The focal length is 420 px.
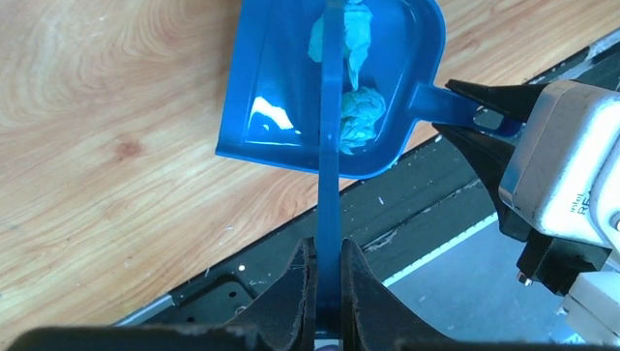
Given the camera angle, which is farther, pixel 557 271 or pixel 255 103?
pixel 255 103

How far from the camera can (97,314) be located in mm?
327

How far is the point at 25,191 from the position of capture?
10.60 inches

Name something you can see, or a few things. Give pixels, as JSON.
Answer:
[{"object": "hand brush", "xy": [330, 163]}]

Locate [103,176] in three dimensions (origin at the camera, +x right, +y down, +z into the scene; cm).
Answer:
(-13.4, 0.1, 28.0)

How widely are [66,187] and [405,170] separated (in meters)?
0.251

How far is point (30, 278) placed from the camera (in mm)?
296

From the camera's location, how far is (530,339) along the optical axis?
0.563 meters

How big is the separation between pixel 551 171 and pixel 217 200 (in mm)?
244

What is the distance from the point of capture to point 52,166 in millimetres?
267

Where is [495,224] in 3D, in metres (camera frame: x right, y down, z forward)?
(0.194, 0.051, 0.423)

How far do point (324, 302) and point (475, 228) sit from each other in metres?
0.363

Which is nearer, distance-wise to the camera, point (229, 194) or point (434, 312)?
point (229, 194)

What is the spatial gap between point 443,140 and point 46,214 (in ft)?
0.984

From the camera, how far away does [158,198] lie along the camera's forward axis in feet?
0.980

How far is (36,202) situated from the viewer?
27.4cm

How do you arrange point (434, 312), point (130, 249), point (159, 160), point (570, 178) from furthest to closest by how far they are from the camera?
1. point (434, 312)
2. point (130, 249)
3. point (159, 160)
4. point (570, 178)

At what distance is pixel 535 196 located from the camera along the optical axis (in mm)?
115
